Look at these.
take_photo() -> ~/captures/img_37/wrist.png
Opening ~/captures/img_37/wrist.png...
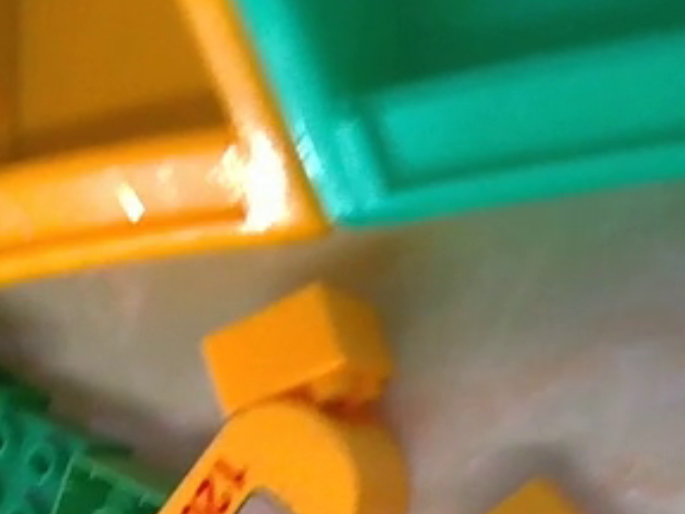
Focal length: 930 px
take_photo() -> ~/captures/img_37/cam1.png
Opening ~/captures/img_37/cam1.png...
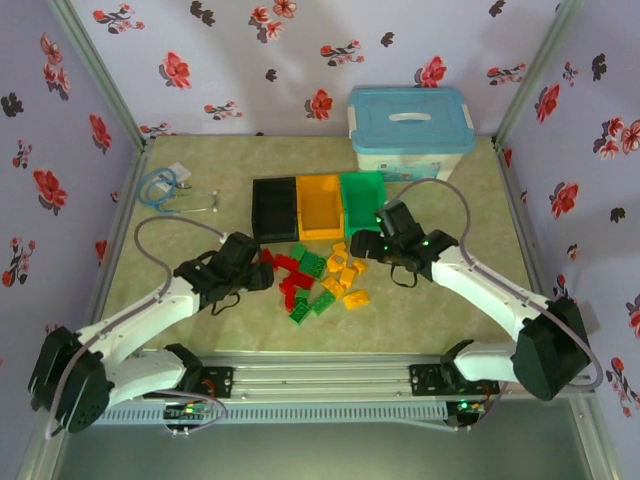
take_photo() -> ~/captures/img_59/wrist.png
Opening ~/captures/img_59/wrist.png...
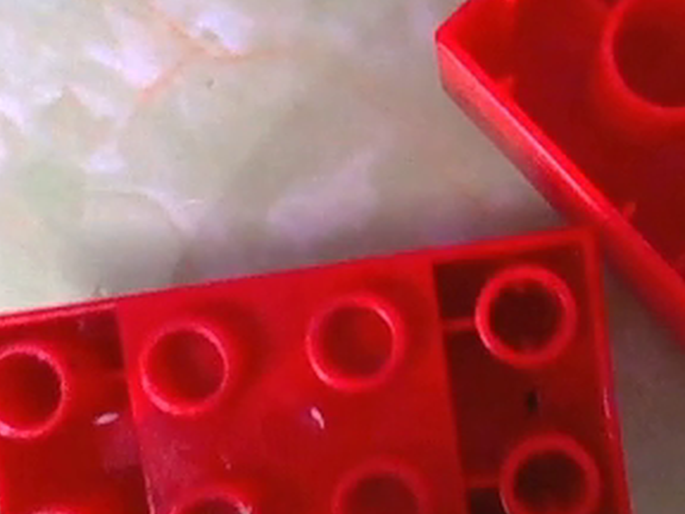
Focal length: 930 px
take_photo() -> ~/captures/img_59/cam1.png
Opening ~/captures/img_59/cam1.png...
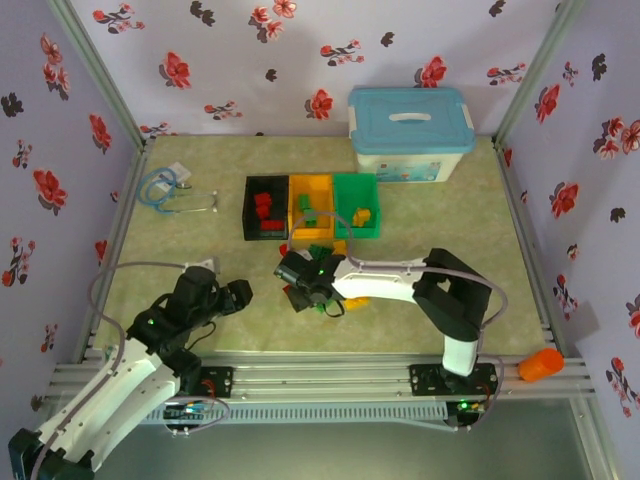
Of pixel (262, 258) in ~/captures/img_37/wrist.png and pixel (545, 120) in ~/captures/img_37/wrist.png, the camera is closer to pixel (545, 120) in ~/captures/img_37/wrist.png.
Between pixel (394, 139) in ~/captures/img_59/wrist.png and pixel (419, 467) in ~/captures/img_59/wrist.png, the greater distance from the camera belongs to pixel (394, 139) in ~/captures/img_59/wrist.png.
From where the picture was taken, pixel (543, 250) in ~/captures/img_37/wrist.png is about 21.6 centimeters away.
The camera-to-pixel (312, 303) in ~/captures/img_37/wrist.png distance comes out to 20.4 centimeters.
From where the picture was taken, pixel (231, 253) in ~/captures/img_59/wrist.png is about 11.2 centimeters away.
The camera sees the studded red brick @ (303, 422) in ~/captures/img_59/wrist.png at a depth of 9.0 centimeters.
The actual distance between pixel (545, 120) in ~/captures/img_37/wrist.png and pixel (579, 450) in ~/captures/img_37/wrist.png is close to 7.5 centimeters.
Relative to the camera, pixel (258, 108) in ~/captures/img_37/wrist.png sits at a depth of 19.1 centimeters.
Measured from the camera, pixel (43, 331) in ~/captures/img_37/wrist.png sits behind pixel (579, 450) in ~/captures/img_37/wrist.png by 7.1 centimeters.
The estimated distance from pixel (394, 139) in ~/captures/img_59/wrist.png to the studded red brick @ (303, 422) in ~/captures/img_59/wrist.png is 3.7 centimeters.
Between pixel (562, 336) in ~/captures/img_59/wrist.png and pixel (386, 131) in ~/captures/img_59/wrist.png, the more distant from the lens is pixel (386, 131) in ~/captures/img_59/wrist.png.
